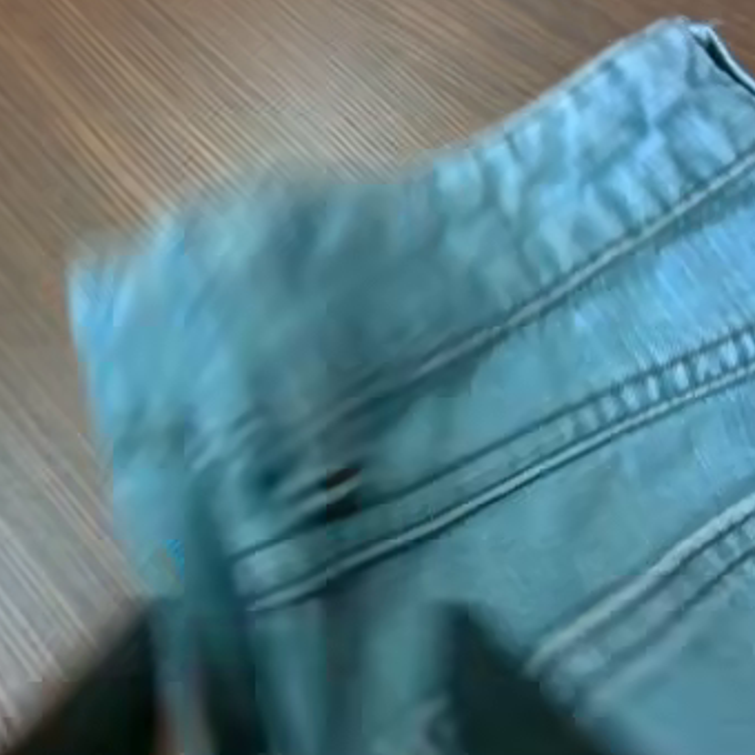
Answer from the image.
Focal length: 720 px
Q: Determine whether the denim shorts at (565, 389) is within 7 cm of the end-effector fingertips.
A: nope
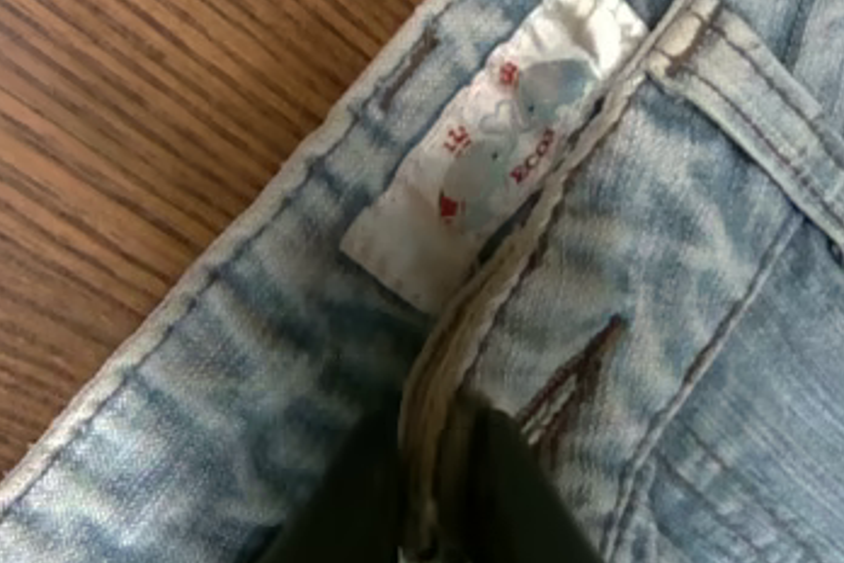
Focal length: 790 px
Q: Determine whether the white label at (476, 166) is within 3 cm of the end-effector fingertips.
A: nope
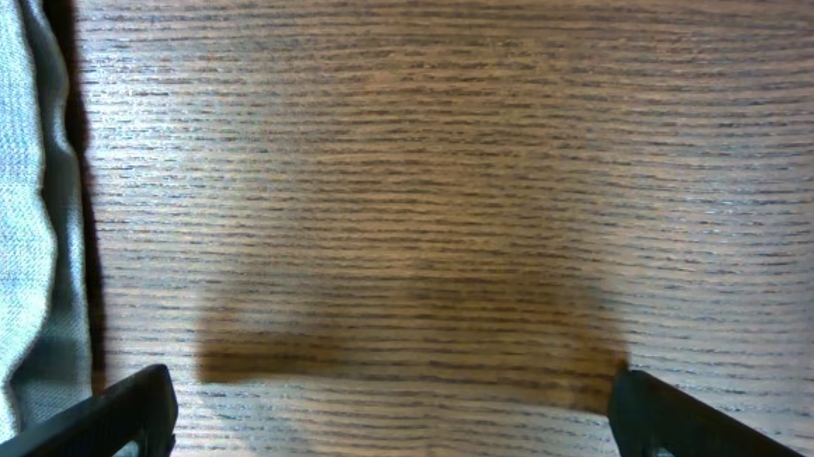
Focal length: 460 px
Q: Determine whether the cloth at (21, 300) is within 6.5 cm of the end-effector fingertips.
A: nope
